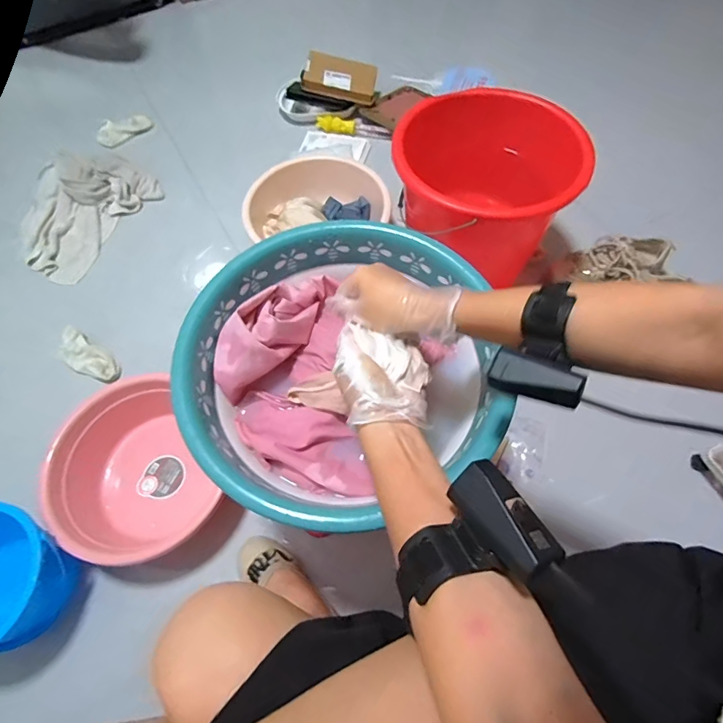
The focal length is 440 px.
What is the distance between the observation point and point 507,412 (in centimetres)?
43.9

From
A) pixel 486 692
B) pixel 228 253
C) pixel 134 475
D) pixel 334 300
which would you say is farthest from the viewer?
pixel 228 253

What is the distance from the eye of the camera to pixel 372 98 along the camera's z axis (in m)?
1.258

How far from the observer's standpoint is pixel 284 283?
0.587m

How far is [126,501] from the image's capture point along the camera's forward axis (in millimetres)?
771

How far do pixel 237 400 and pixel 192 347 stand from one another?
0.088m

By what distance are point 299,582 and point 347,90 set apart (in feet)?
4.056

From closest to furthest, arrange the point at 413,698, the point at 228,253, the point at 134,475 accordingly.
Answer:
the point at 413,698, the point at 134,475, the point at 228,253

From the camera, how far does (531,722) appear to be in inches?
8.04

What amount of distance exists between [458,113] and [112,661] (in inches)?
55.85

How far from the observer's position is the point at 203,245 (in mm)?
1103

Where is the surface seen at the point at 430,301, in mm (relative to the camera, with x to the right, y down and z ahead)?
(63, -54, 400)

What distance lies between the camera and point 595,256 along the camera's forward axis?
924 mm

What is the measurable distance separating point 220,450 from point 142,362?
0.556m

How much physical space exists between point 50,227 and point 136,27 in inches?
39.31

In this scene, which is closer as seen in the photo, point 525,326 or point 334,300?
point 525,326

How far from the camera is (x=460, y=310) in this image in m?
0.385

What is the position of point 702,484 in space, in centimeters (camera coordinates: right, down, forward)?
(65.0, 23.4, 83.1)

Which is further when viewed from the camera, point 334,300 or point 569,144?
point 569,144

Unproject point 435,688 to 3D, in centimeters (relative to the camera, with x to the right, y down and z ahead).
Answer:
(4.0, 17.5, 23.4)

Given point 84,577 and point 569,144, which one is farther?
point 569,144

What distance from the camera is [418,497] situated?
0.310m

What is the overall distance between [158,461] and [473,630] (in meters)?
0.727
